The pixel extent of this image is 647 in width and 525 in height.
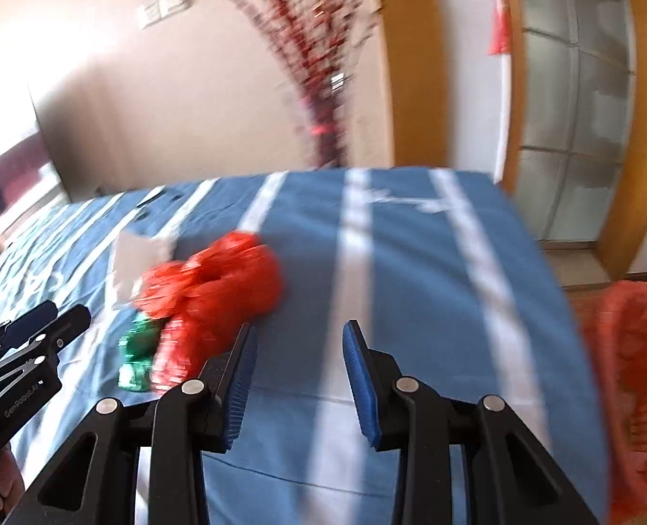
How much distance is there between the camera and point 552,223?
3.865 feet

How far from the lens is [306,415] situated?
17.7cm

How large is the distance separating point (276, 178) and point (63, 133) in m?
1.171

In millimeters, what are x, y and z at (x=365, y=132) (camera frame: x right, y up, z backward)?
(124, 370, -780)

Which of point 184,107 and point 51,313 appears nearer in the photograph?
point 51,313

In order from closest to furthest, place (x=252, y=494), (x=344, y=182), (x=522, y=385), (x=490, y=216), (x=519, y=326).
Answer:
1. (x=252, y=494)
2. (x=522, y=385)
3. (x=519, y=326)
4. (x=490, y=216)
5. (x=344, y=182)

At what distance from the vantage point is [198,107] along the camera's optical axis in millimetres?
763

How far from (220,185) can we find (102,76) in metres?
0.815

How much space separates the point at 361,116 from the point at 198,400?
823 mm

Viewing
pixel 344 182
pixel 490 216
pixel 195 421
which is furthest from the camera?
pixel 344 182

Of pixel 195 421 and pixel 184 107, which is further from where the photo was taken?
pixel 184 107

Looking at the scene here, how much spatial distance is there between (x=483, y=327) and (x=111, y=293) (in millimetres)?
355

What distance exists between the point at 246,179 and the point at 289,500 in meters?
0.460

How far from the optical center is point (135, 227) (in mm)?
405

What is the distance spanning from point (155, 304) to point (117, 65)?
3.246 feet

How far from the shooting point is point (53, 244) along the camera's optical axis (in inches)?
16.63

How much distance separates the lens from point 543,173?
1.022 metres

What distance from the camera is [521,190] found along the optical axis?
110.5cm

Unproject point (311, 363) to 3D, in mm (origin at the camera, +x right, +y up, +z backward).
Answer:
(-8, -75, -209)

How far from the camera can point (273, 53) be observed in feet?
2.120

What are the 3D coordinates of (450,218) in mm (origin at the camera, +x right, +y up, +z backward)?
(152, 51, -325)

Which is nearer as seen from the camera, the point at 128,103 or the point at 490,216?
the point at 490,216

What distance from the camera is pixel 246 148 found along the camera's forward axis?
84.9cm
